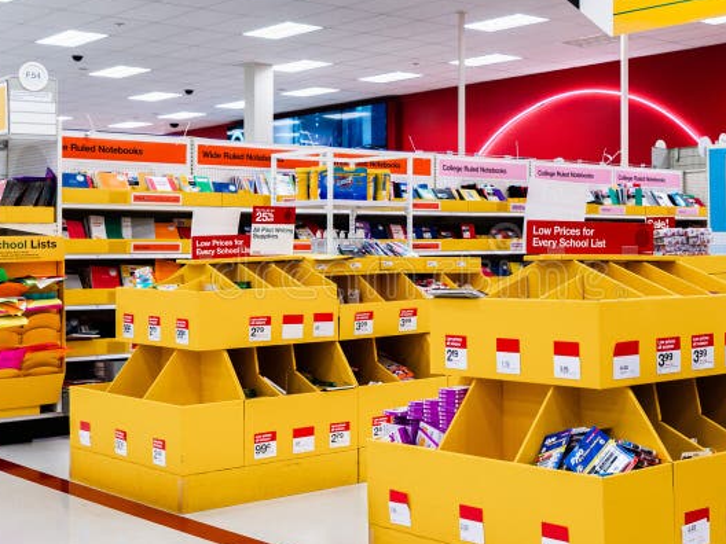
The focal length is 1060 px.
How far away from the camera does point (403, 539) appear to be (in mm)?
3814

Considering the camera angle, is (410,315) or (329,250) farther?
(329,250)

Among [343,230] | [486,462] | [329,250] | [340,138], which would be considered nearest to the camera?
[486,462]

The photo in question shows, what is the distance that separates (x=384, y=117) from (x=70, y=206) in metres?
12.0

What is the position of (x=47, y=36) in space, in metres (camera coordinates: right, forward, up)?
(-4.08, 13.99, 3.06)

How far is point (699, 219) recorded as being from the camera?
11810 mm

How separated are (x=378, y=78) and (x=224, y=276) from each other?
12.1 metres

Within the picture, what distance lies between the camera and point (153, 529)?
4.59 m

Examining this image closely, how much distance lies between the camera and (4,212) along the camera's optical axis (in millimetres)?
6884

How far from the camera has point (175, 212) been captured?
8.58 m

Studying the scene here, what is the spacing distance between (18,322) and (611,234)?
4.06m

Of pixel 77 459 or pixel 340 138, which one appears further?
pixel 340 138

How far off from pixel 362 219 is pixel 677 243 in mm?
5575

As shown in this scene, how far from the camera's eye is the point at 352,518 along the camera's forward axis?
4725 millimetres

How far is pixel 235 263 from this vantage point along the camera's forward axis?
18.5 feet

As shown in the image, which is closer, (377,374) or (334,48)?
(377,374)

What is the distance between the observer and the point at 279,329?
524 cm

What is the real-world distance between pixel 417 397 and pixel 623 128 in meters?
7.75

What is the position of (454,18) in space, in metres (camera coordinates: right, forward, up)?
(1.11, 12.89, 3.09)

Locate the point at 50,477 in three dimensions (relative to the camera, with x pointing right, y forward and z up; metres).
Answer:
(-1.65, 5.74, -1.09)

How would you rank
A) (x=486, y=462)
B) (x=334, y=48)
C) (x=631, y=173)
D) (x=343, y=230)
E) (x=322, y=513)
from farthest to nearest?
(x=334, y=48) → (x=631, y=173) → (x=343, y=230) → (x=322, y=513) → (x=486, y=462)

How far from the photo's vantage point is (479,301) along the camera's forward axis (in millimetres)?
3749

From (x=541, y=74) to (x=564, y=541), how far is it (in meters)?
13.9
